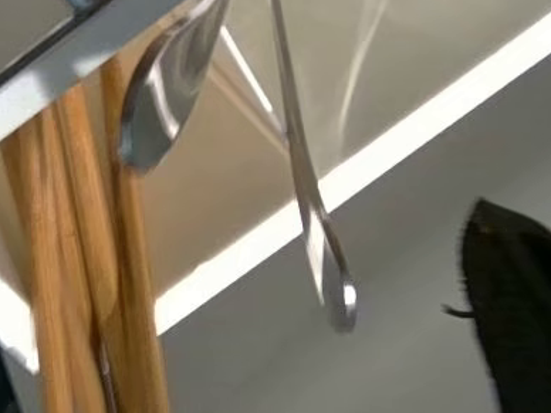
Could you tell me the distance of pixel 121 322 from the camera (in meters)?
0.194

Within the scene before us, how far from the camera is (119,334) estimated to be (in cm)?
19.3

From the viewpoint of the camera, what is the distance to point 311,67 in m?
0.252

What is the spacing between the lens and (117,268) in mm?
200

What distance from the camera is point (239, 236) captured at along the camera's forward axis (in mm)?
231

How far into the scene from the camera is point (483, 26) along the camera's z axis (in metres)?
0.238

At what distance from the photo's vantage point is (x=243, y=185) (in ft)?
0.782

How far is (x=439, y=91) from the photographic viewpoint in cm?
23.1

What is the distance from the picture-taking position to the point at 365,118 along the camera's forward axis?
0.237 m
